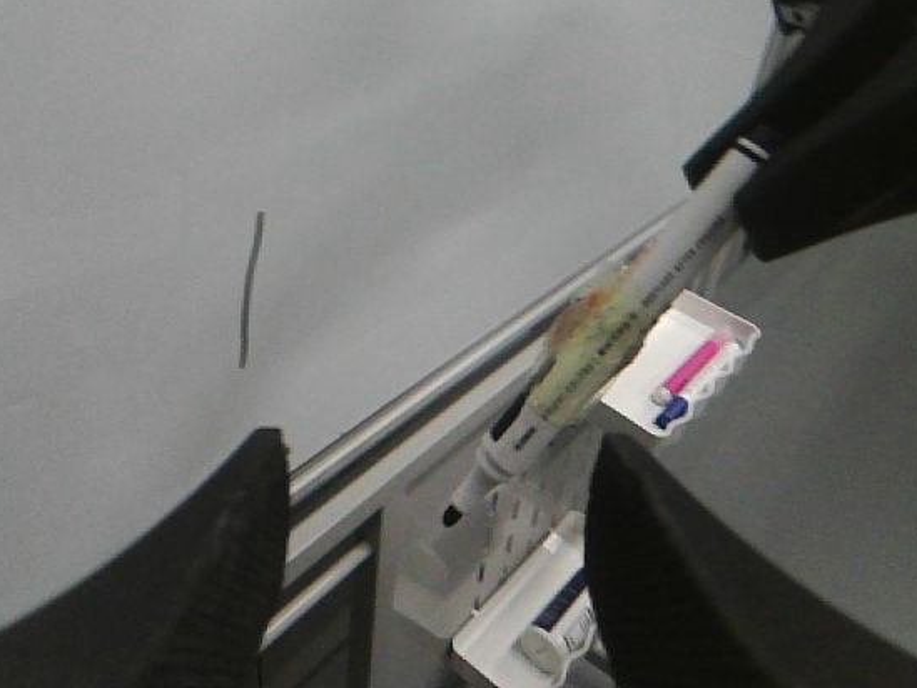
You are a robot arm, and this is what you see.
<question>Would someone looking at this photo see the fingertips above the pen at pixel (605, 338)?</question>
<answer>no</answer>
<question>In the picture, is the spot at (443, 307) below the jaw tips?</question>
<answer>no</answer>
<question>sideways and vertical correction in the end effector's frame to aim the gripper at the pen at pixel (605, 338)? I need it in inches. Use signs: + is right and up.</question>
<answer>(1.7, -0.9)</answer>
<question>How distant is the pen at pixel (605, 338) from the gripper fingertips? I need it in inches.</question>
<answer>4.2</answer>
